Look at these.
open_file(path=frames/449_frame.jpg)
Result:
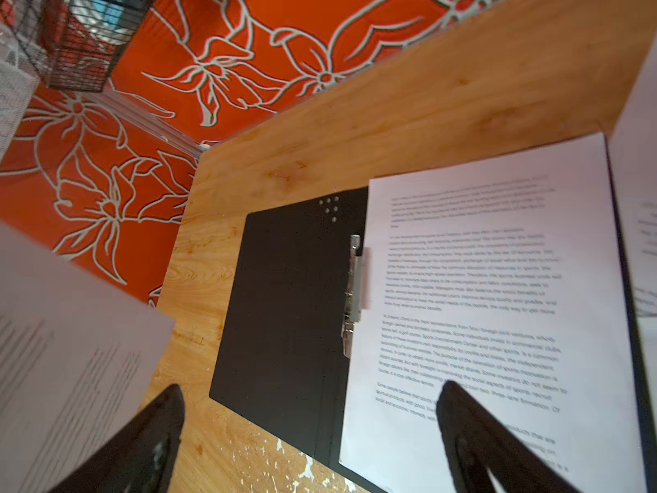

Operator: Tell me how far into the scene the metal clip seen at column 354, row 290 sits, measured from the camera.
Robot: About 0.328 m.
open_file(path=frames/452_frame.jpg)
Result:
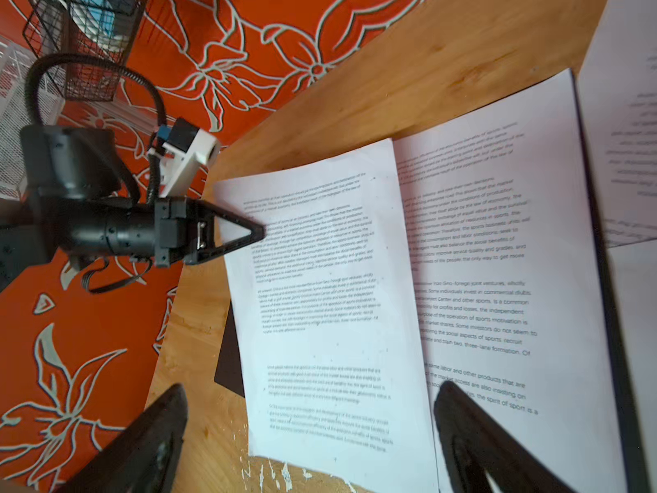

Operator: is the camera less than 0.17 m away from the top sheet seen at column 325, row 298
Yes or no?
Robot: no
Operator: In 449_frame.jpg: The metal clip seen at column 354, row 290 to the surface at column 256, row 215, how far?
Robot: Around 0.271 m, point to point.
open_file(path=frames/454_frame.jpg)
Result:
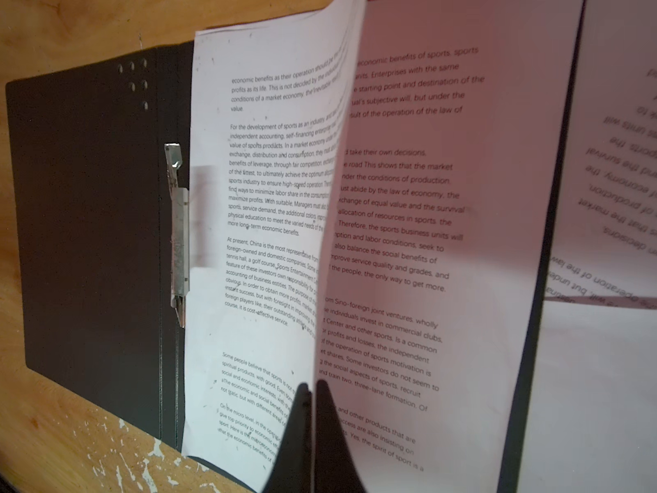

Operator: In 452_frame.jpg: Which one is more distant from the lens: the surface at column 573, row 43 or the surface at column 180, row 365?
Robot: The surface at column 180, row 365.
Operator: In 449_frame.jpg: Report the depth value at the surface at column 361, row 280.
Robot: It's about 0.331 m away.
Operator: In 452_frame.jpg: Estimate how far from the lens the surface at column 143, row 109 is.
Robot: 0.707 m, roughly.
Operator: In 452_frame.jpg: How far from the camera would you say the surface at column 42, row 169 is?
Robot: It's roughly 0.237 m from the lens.
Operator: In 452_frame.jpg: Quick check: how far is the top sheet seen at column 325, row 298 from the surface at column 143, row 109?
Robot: The distance is about 0.755 m.
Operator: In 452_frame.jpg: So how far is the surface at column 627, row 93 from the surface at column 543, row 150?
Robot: Around 0.052 m, point to point.
